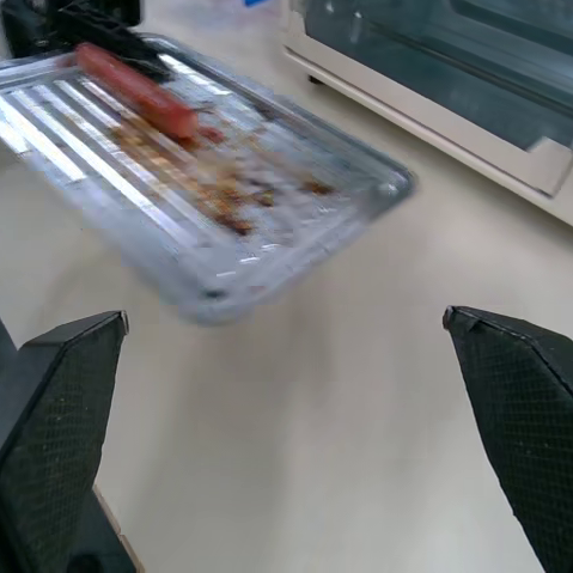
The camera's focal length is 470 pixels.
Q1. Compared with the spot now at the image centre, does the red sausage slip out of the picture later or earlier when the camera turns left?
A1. Later.

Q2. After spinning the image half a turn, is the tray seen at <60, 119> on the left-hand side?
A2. No.

